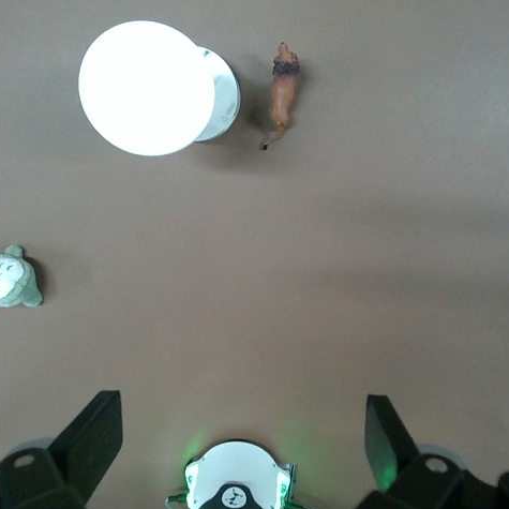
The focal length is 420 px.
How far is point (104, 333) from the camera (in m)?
0.677
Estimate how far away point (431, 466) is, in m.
0.104
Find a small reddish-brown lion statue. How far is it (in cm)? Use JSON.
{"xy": [284, 90], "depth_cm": 51.5}
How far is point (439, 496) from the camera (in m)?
0.093
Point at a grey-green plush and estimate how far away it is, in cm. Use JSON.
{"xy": [1, 279], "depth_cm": 58.8}
